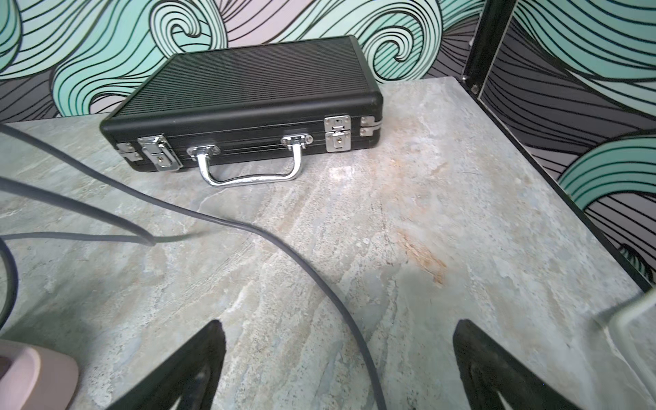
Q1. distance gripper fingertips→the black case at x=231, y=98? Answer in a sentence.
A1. I'd put it at 9.9 inches.

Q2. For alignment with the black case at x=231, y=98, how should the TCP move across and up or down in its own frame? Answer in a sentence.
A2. Shift 4.6 inches to the left and 2.8 inches up.

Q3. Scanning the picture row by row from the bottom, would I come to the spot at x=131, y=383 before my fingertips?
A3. Yes.

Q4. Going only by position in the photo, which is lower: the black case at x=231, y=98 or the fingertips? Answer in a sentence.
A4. In the photo, the fingertips appear lower than the black case at x=231, y=98.

